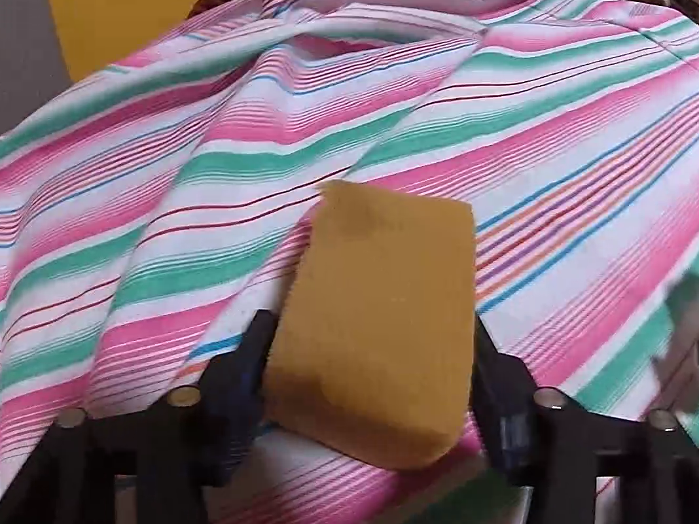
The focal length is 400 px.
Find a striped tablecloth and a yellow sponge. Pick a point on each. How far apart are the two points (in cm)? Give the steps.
Striped tablecloth: pixel (119, 227), depth ≈ 15.9 cm
Yellow sponge: pixel (377, 332), depth ≈ 9.2 cm
Difference in the image plane ≈ 11.6 cm
Depth difference = 15.9 - 9.2 = 6.7 cm
Straight-line distance = sqrt(difference in the image plane^2 + depth difference^2) = sqrt(11.6^2 + 6.7^2) = 13.4 cm
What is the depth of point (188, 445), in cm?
6.2
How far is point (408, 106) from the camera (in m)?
0.220
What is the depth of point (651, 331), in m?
0.127
